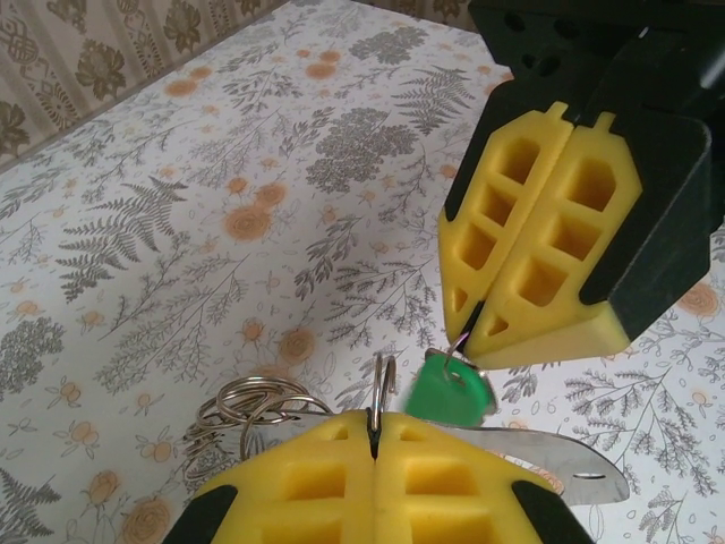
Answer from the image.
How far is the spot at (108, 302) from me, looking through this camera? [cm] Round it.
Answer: 37 cm.
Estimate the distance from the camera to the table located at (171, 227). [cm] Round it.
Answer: 42 cm.
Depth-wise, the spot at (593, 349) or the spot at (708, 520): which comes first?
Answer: The spot at (593, 349).
